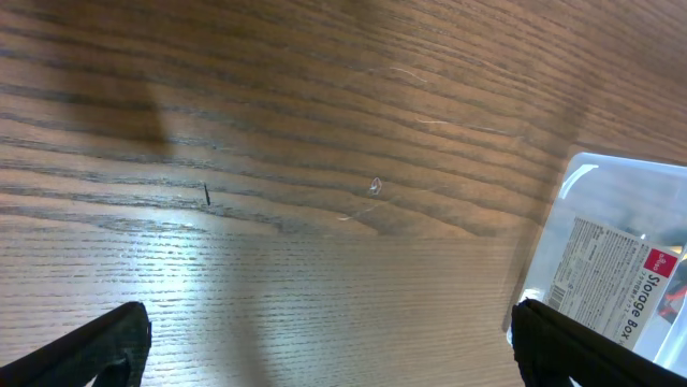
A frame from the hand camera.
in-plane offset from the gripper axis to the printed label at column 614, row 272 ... Right: 164 millimetres, then down: 62 millimetres.
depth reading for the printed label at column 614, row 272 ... 209 millimetres.
